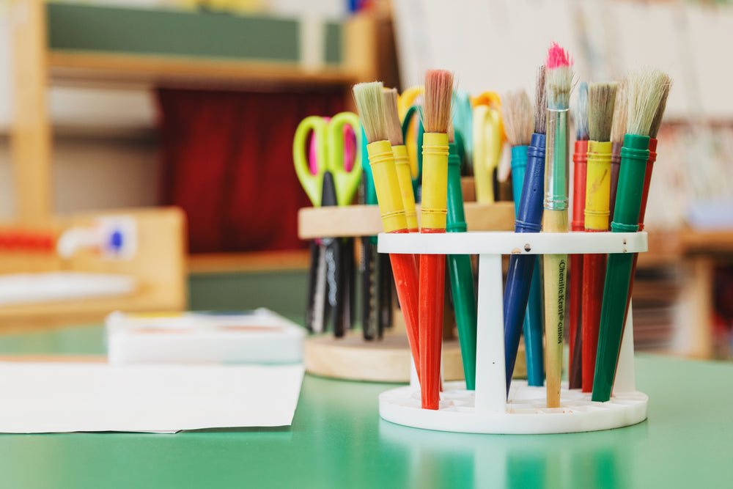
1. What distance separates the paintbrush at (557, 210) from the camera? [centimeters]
About 64.0 cm.
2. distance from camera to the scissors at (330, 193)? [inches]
32.5 in, roughly.
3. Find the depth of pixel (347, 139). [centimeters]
About 85.4 cm from the camera.
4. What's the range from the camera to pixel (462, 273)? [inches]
Depth: 26.3 in.
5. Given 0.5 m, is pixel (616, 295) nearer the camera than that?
no
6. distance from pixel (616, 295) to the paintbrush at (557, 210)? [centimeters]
Around 5.9 cm, point to point.
